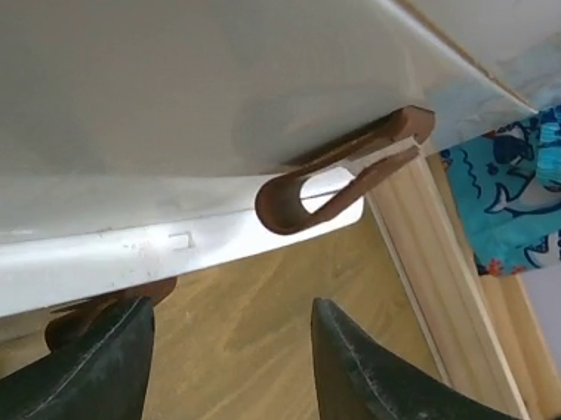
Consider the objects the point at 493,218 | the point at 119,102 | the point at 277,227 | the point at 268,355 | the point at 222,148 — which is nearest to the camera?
the point at 119,102

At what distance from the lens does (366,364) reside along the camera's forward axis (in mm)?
99

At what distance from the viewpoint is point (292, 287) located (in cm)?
33.4

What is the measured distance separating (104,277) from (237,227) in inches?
1.90

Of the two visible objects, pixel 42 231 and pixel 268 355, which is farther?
pixel 268 355

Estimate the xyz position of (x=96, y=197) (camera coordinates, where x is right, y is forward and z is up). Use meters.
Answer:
(-0.030, 0.093, 0.002)

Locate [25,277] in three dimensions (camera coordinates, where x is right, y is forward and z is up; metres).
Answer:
(-0.044, 0.098, -0.012)

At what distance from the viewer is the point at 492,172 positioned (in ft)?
1.596

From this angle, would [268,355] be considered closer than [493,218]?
Yes

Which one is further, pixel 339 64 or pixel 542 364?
pixel 542 364

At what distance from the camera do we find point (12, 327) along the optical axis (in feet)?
0.577

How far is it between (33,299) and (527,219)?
0.423 metres

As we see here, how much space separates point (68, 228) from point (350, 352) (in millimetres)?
56

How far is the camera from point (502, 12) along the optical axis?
0.259ft

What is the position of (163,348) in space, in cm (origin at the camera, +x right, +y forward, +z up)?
(-4.7, 22.9, -5.6)

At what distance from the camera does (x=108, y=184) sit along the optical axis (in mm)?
89

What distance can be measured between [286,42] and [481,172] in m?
0.461

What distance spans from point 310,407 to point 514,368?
0.478 m

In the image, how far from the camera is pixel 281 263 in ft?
1.092

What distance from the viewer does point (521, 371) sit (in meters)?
0.692

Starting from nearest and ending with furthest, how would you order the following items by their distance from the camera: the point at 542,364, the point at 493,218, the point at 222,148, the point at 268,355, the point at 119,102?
the point at 119,102 → the point at 222,148 → the point at 268,355 → the point at 493,218 → the point at 542,364

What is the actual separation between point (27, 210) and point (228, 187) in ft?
0.144

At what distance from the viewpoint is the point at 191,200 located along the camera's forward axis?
12.0cm
